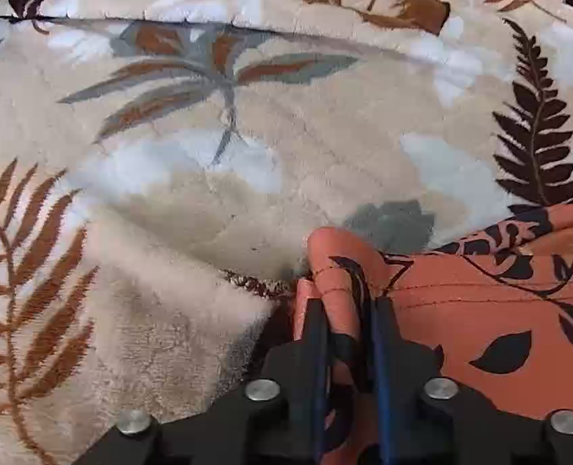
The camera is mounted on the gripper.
Q1. What's the camera depth reading for pixel (364, 170) in cm? Number only.
A1. 19

Q2. Checking: how far is pixel (168, 81) from my camera right now in cm? Number only.
A2. 22

Q3. I want to know how far pixel (224, 241) is from the camera. Answer in cm. Number only.
A3. 16

Q4. distance camera pixel (379, 155)
Answer in cm. Number only.
A4. 20

Q5. Which is farther from the spot the photo was taken from, pixel (228, 154) or pixel (61, 298)?
A5. pixel (228, 154)

